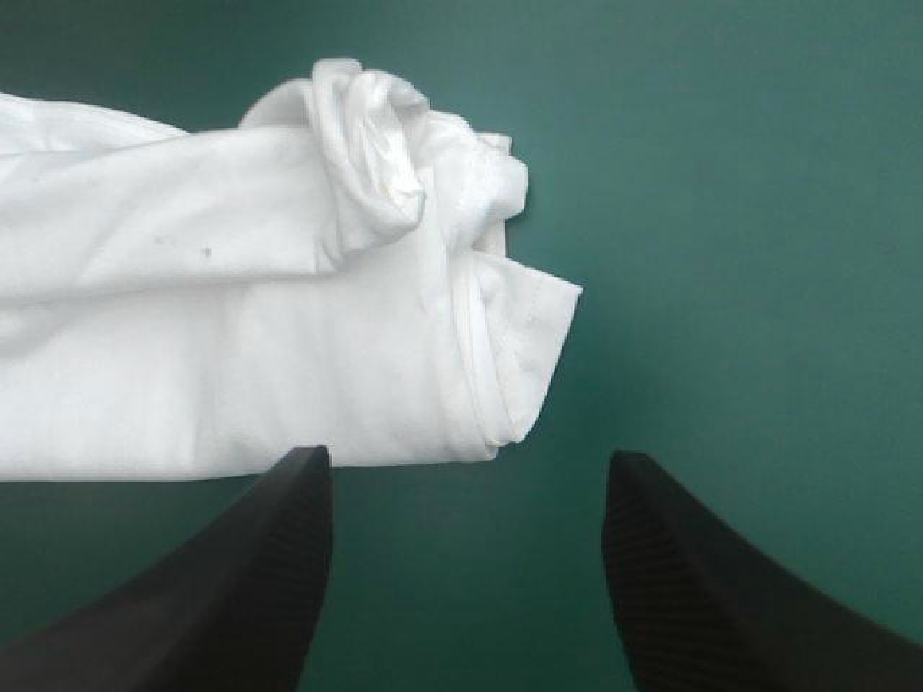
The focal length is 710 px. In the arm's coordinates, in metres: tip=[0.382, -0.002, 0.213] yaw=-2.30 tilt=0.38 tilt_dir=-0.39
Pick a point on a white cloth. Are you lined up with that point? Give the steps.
White cloth: at (225, 299)
Where the gripper would land: (506, 412)
Error right in the picture ≈ -0.099 m
Error up in the picture ≈ 0.035 m
Picture right, in the arm's axes = (cos(yaw), sin(yaw)) = (cos(-2.30), sin(-2.30)) = (-0.666, -0.746)
Picture up, in the arm's axes = (-sin(yaw), cos(yaw)) = (0.746, -0.666)
Move = error right × picture right + error up × picture up = -0.099 × (-0.666, -0.746) + 0.035 × (0.746, -0.666) = (0.092, 0.051) m
Target = tip + move = (0.382, -0.002) + (0.092, 0.051) = (0.474, 0.049) m
Distance to move = √(0.092² + 0.051²) = 0.105 m
Lined up (within 0.02 m)? 0.105 ≥ 0.02, so no
